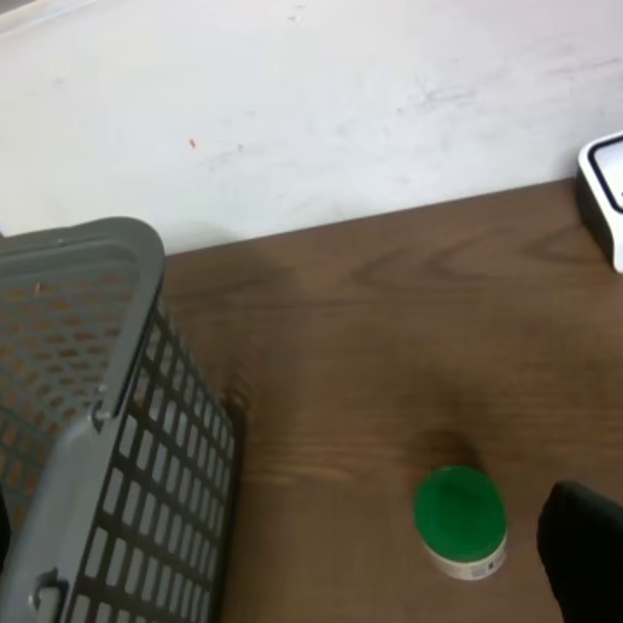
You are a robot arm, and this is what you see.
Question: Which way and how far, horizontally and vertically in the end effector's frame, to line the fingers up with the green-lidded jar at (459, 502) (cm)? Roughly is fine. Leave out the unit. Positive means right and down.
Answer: +14, +24

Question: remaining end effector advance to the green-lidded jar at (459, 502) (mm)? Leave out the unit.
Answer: 241

